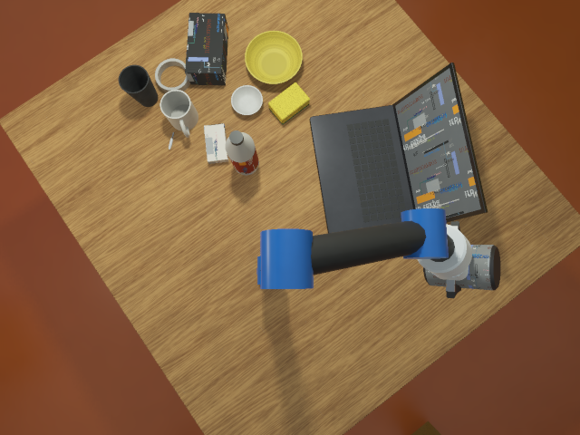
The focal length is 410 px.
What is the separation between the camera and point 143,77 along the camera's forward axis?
1048mm

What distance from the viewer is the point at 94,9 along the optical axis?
82.04 inches

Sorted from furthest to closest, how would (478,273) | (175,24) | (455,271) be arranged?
1. (175,24)
2. (478,273)
3. (455,271)

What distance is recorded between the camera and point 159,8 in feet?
6.83

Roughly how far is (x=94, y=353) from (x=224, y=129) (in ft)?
4.39

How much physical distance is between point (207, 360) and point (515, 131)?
1.79 m

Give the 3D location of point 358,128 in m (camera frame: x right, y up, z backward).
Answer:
(0.180, 0.235, -1.070)

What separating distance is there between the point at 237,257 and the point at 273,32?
23.89 inches

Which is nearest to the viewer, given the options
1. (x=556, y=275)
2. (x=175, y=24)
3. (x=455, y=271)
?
(x=455, y=271)

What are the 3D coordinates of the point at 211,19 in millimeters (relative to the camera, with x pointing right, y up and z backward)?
(-205, 518, -1063)

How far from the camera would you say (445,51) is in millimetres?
2036

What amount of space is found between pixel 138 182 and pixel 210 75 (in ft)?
1.10

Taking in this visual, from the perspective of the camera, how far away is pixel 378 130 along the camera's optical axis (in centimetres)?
106.9

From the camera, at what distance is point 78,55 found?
204.5cm

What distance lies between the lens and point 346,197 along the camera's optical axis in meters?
1.04

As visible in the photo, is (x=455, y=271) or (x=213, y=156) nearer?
(x=455, y=271)

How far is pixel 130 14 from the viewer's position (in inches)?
81.83

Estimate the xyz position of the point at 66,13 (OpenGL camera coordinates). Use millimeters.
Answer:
(-1144, 1047, -2082)

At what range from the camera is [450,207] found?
925mm

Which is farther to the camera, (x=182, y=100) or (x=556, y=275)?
(x=556, y=275)

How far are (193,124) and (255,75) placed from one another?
20.9 cm

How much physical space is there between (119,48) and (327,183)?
688 millimetres

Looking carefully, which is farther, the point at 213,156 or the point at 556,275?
the point at 556,275
